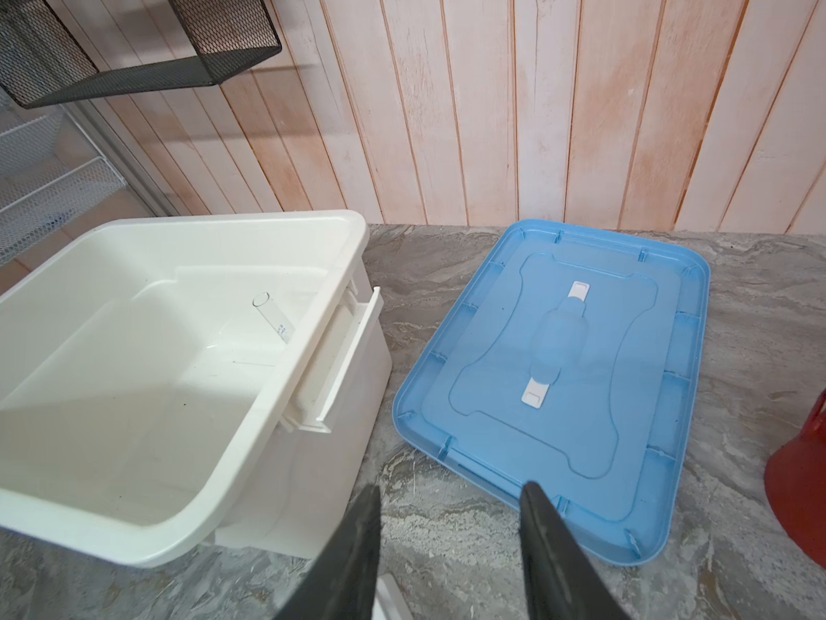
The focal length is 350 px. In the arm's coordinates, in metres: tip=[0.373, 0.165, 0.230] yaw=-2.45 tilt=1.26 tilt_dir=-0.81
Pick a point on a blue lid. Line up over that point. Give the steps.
Blue lid: at (547, 390)
Spot straight below the gripper: (503, 606)
Gap right in the picture ≈ 0.059 m
Gap up in the picture ≈ 0.150 m
Picture right, in the arm's axes = (cos(yaw), sin(yaw)) = (cos(-2.45), sin(-2.45)) = (-0.770, -0.638)
Picture up, in the arm's axes = (-sin(yaw), cos(yaw)) = (0.638, -0.770)
Move = gap right · picture right + gap up · picture up = 0.059 · (-0.770, -0.638) + 0.150 · (0.638, -0.770) = (0.050, -0.153) m
New position = tip + move = (0.373, 0.165) + (0.050, -0.153) = (0.423, 0.012) m
Distance to move = √(0.050² + (-0.153)²) = 0.161 m
Already lined up (within 0.02 m)? 0.161 ≥ 0.02, so no
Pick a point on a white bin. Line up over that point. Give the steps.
White bin: at (169, 431)
Spot straight below the gripper: (503, 606)
Gap right in the picture ≈ -0.359 m
Gap up in the picture ≈ 0.152 m
Picture right, in the arm's axes = (cos(yaw), sin(yaw)) = (cos(-2.45), sin(-2.45)) = (-0.770, -0.638)
Picture up, in the arm's axes = (-sin(yaw), cos(yaw)) = (0.638, -0.770)
Move = gap right · picture right + gap up · picture up = -0.359 · (-0.770, -0.638) + 0.152 · (0.638, -0.770) = (0.373, 0.112) m
New position = tip + move = (0.373, 0.165) + (0.373, 0.112) = (0.746, 0.277) m
Distance to move = √(0.373² + 0.112²) = 0.389 m
Already lined up (within 0.02 m)? 0.389 ≥ 0.02, so no
